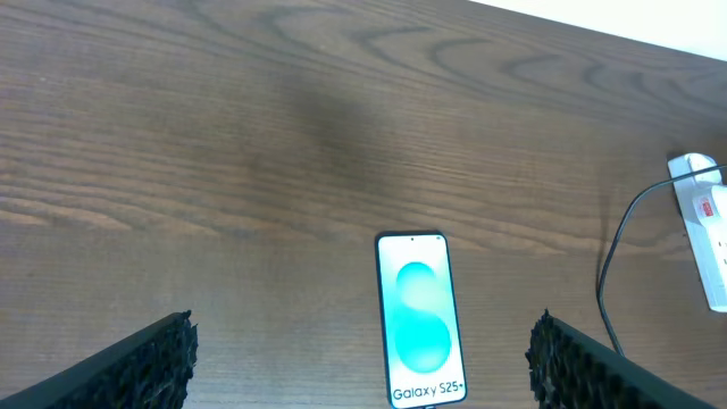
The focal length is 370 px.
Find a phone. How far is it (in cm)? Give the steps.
Pixel: (420, 325)
Edges: (382, 321), (456, 315)
Size in the image = √((456 − 382)² + (321 − 315)²) = 74 px
Actual size ≈ 7.4 cm
Distance from the camera = focal length × actual size ÷ size in the image = 370 × 7.4 ÷ 74 = 37.0 cm
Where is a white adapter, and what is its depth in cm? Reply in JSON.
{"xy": [700, 191], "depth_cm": 46.6}
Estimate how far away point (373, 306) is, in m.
0.350
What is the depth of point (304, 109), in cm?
39.3
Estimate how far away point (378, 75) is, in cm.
43.1
